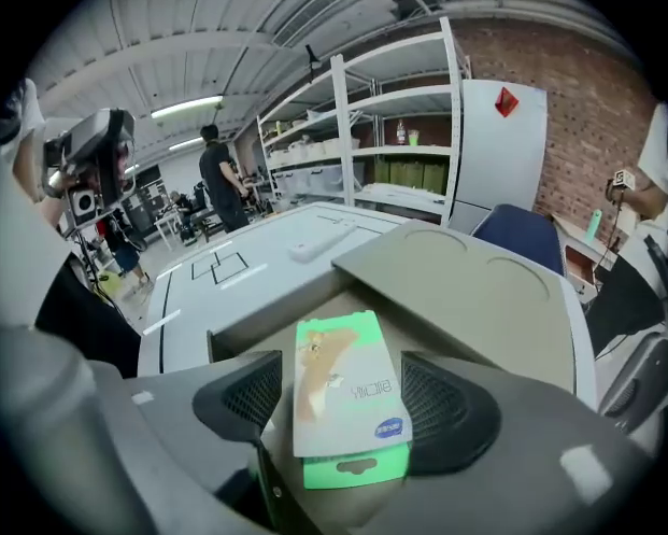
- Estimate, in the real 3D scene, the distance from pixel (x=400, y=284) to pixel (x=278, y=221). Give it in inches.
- 17.8 inches
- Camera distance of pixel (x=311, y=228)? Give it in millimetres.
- 404 millimetres
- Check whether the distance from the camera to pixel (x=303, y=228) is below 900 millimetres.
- Yep
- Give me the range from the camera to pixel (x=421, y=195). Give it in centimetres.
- 123.2 centimetres
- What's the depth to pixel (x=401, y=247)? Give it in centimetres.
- 19.9 centimetres
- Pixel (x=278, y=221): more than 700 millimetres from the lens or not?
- Nope
